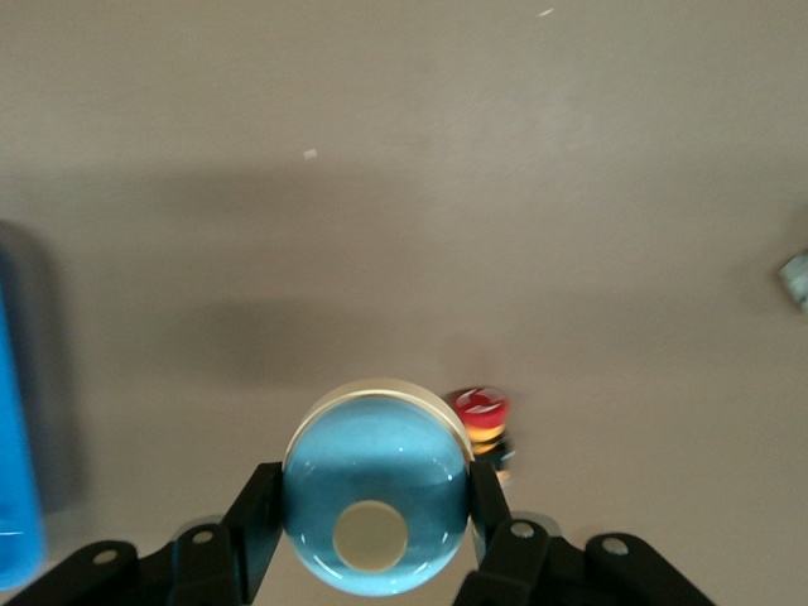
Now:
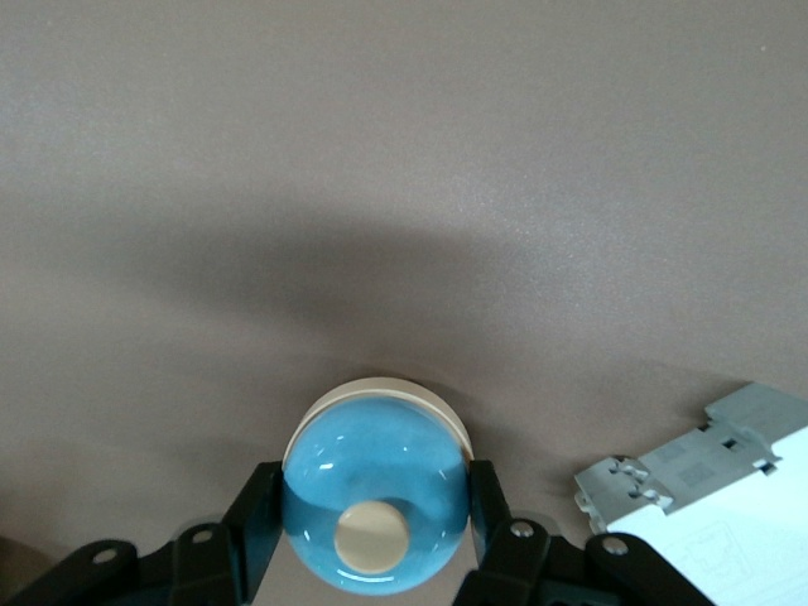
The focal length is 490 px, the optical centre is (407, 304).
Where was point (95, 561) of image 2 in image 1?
on the gripper
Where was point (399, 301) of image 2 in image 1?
[692, 205]
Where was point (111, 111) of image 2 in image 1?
[531, 147]
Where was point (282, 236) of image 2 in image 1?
[629, 189]
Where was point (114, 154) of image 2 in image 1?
[535, 169]
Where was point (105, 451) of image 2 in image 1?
[550, 325]
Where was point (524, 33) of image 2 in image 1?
[741, 51]
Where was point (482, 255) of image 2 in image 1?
[730, 171]
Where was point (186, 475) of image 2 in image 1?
[594, 324]
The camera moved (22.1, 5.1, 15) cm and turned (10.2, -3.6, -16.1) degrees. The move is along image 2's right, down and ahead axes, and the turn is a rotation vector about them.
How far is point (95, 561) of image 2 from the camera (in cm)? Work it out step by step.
Match in image 1: it moves with the camera, so can't triangulate
Estimated depth: about 10.1 cm
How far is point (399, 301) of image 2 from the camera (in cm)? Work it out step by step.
Match in image 1: (692, 205)
Lens distortion: small
With the camera's turn undone = (692, 205) rotated by (-10.2, 3.6, 16.1) degrees = (738, 380)
Parallax in x = 738 - 399 = 339 px
Pixels from centre = 738 - 407 = 331 px
Depth = (focal length * move right - pixels from centre * move ahead) / parallax = (490 * 22.1 - 331 * 15) / 339 = (10829 - 4965) / 339 = 5864 / 339 = 17.3 cm
